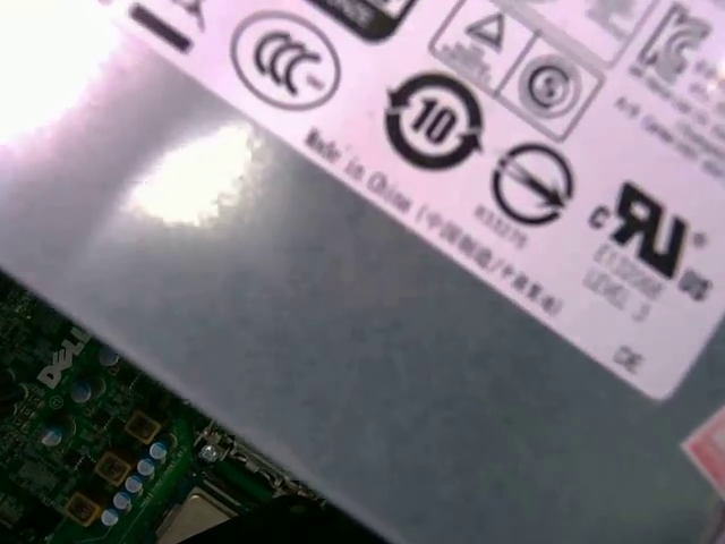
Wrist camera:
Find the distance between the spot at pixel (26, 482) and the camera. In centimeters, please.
About 16.9 cm from the camera.
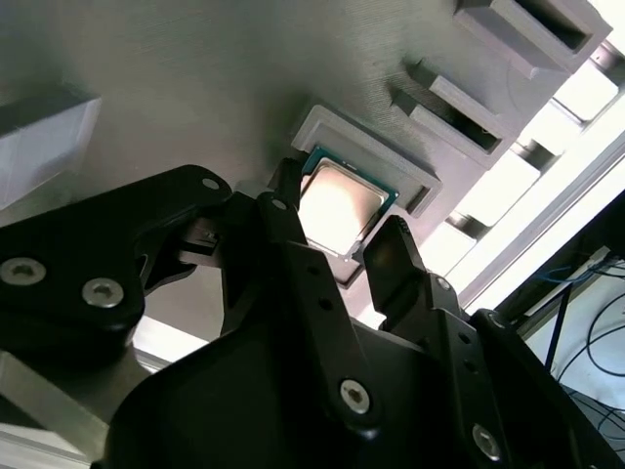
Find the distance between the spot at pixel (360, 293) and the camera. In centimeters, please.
About 18.5 cm from the camera.
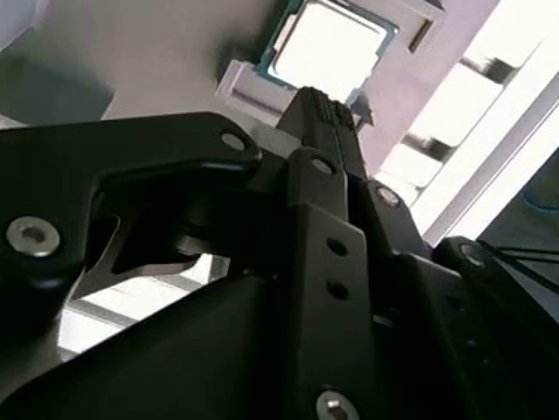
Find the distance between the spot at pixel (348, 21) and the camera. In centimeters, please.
About 19.2 cm from the camera.
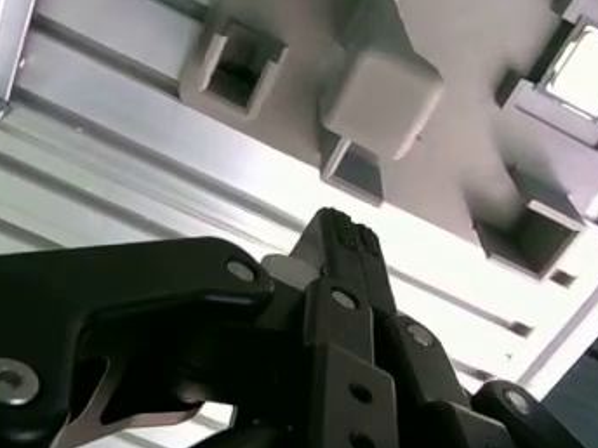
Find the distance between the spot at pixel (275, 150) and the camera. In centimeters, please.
About 36.9 cm from the camera.
